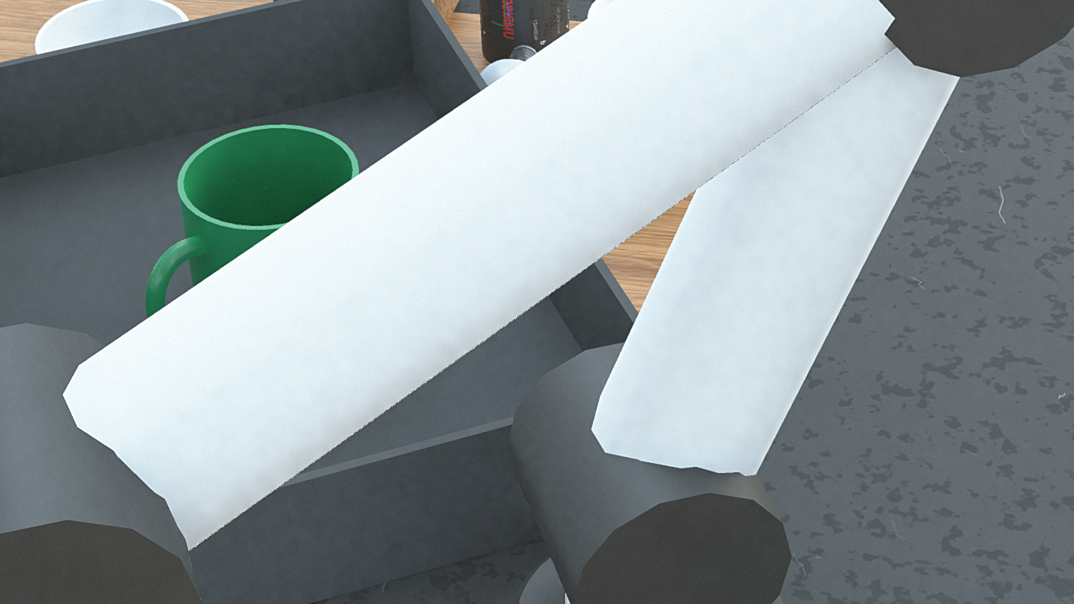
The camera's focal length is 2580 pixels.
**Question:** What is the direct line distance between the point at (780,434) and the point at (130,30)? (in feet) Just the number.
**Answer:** 1.7

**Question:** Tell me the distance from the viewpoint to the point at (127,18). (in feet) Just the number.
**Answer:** 5.1

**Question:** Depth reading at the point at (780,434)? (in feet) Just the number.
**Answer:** 4.2

